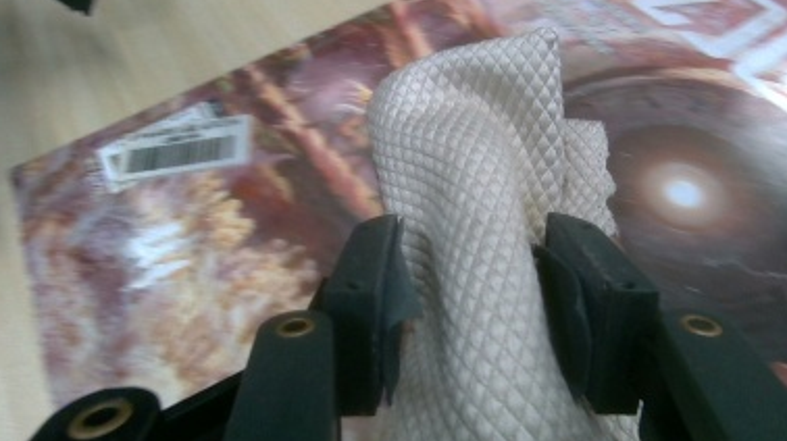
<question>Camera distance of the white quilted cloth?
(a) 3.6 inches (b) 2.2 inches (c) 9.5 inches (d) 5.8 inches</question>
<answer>a</answer>
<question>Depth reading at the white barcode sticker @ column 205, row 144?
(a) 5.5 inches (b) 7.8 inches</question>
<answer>a</answer>
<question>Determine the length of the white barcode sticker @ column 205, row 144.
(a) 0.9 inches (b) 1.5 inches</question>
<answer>b</answer>
